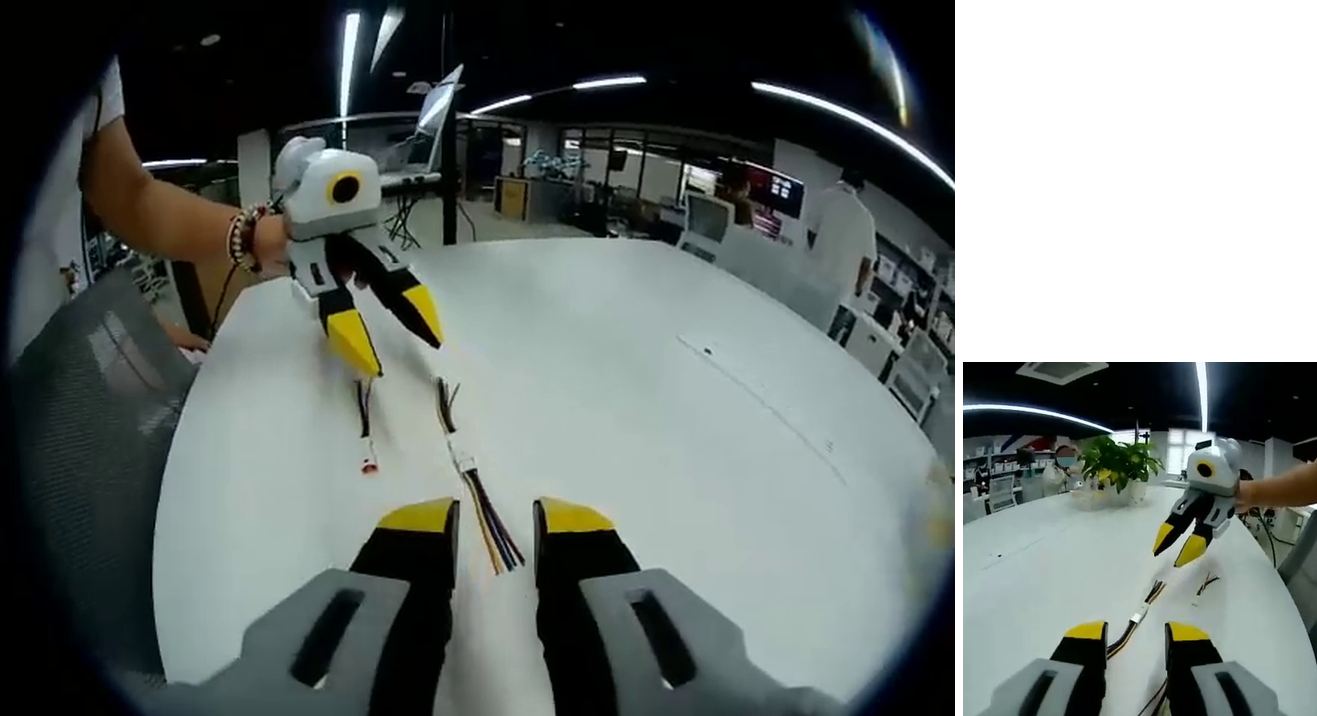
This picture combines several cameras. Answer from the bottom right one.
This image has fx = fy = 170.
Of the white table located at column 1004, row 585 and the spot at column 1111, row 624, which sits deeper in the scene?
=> white table located at column 1004, row 585
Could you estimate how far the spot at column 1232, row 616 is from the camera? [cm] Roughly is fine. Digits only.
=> 19
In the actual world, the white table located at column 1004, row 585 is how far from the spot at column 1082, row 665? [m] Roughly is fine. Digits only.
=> 0.24
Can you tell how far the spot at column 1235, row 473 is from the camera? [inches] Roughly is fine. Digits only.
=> 8
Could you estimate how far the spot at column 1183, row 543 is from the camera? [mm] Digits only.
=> 403
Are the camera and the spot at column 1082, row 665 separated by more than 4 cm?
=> yep
